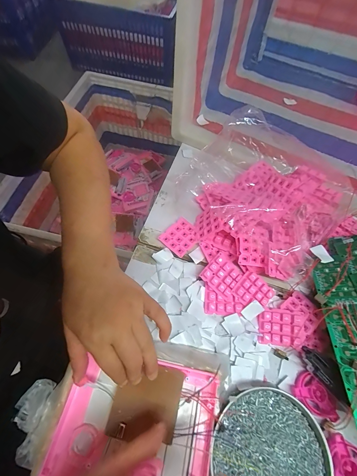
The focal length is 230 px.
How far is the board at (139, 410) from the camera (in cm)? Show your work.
Edges: (178, 369), (163, 443)
True span ≈ 8.5 cm
Span in pixels = √((178 - 163)² + (443 - 369)²) = 76 px
Depth = focal length × true span / span in pixels = 230 × 8.5 / 76 = 25.7 cm
